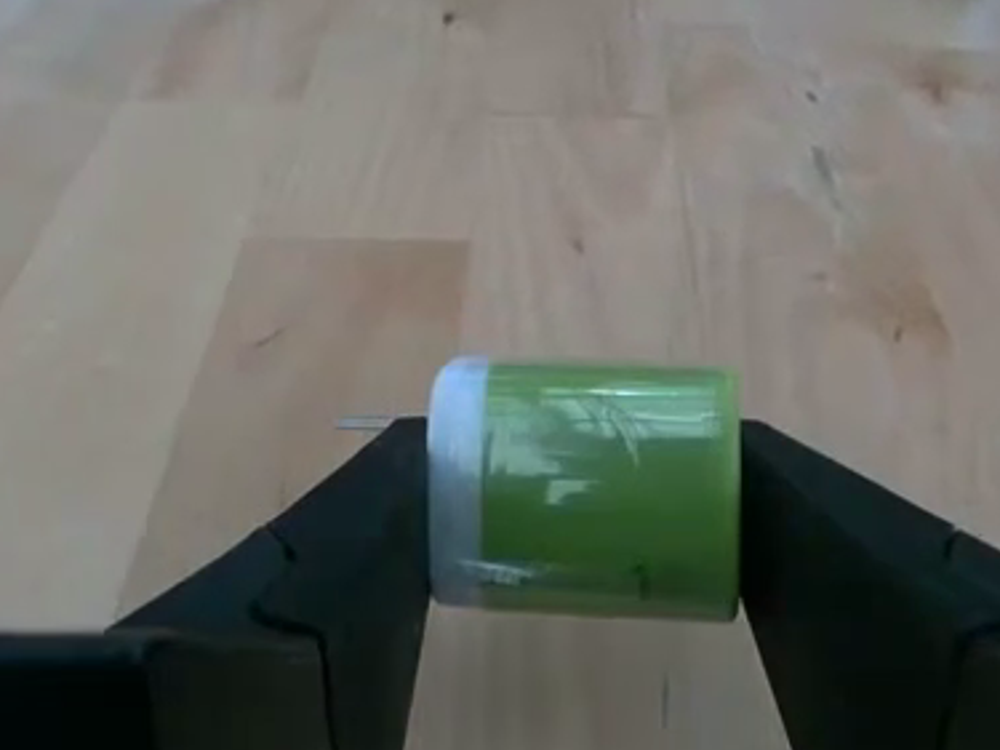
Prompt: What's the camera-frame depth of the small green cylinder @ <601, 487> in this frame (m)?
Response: Approximately 0.085 meters

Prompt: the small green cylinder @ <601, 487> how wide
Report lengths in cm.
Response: Approximately 3.1 centimeters

